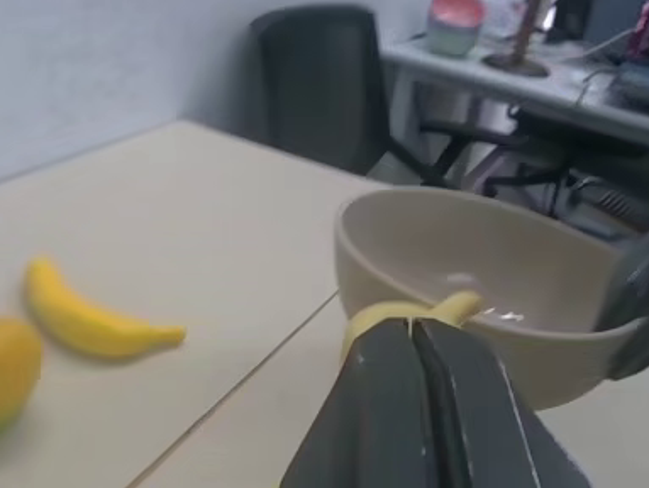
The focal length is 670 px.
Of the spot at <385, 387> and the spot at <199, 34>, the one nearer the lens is the spot at <385, 387>.
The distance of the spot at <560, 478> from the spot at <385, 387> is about 0.020 metres.
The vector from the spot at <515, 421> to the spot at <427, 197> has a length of 0.291 metres.
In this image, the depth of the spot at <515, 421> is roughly 0.067 metres.
